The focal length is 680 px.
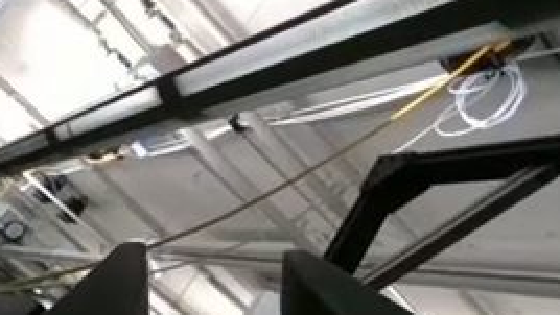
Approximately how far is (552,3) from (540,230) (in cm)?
211.6

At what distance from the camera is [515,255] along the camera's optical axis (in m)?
3.19

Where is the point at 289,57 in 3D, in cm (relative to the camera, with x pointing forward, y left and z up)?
(166.9, -1.5, 24.3)

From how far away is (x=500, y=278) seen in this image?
3061 mm

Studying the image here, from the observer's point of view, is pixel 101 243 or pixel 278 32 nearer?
pixel 278 32

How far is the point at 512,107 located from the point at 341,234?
1.60 metres

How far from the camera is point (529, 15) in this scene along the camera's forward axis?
124.2 centimetres

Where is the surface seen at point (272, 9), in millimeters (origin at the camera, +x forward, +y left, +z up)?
(2859, 43, 618)

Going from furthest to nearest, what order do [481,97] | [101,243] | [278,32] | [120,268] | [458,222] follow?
[101,243], [481,97], [278,32], [458,222], [120,268]

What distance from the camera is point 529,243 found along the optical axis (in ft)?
10.60

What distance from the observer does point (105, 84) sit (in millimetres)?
3529

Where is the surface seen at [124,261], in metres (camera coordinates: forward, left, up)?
(0.096, 0.023, -0.015)

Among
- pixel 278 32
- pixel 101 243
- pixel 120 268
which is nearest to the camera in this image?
pixel 120 268

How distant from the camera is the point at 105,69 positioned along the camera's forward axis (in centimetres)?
342.9

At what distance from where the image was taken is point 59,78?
3731 mm

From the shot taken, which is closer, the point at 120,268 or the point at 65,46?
the point at 120,268

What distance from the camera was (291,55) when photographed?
1666mm

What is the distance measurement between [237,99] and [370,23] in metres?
0.56

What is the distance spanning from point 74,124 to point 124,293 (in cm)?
284.2

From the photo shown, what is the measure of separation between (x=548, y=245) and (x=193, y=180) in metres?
2.06

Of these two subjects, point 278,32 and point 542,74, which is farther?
point 542,74

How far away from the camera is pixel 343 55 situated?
5.108 ft

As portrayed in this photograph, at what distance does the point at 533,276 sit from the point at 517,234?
0.32 meters
